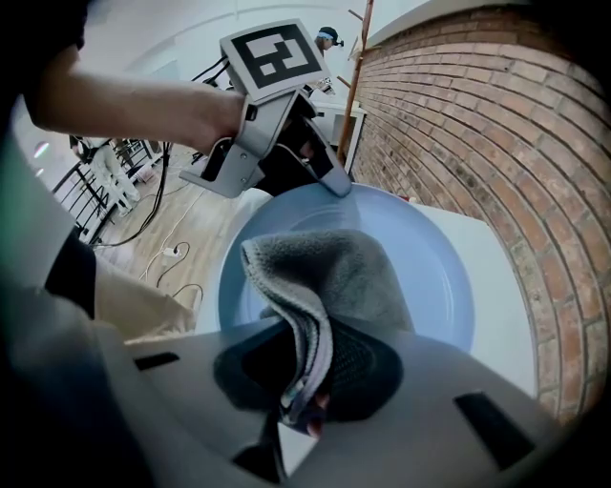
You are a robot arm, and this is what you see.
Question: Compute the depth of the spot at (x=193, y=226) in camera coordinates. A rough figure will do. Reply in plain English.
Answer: The photo places the spot at (x=193, y=226) at a depth of 1051 millimeters.

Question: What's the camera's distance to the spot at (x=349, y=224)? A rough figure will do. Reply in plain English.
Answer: The spot at (x=349, y=224) is at a depth of 190 millimeters.

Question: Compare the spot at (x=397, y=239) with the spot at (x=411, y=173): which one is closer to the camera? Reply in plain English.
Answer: Of the spot at (x=397, y=239) and the spot at (x=411, y=173), nearest the camera position is the spot at (x=397, y=239).

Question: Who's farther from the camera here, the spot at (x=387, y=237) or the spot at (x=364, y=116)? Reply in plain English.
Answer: Between the spot at (x=387, y=237) and the spot at (x=364, y=116), the one lying at greater depth is the spot at (x=364, y=116).

